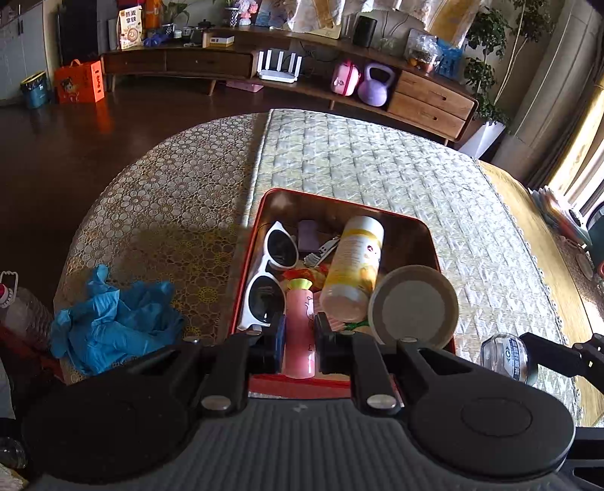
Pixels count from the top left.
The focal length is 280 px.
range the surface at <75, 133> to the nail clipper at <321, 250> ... 175cm
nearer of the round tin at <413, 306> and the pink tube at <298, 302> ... the pink tube
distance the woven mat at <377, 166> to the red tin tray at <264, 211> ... 27cm
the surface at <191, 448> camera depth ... 4cm
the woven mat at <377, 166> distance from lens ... 46cm
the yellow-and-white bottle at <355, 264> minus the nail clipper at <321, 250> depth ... -5cm
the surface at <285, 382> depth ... 17cm
